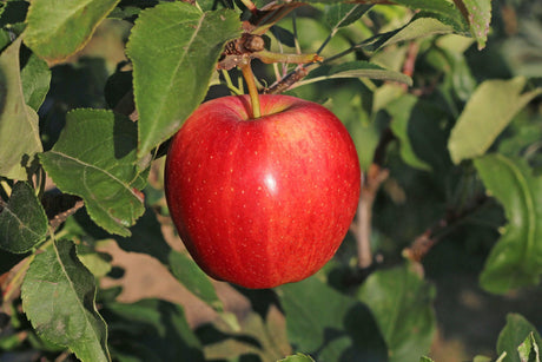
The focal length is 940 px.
Query: Based on this photo, what's the distance between the green leaf near (x=99, y=166) and the red apple near (x=262, y=188)? Reply in plain English.
Result: About 6.5 cm, straight-line.
Query: How wide does the hand have to open to take the apple stem near (x=251, y=87)? Reply in plain English.
Result: It's about 0.3 cm across.
Query: How long is the apple stem near (x=251, y=87) in reality? Reply in plain English.
Result: I'd put the apple stem near (x=251, y=87) at 2.4 cm.
Query: Jaw opening for the red apple near (x=262, y=188)? Reply in plain English.
Result: 7.9 cm or so.
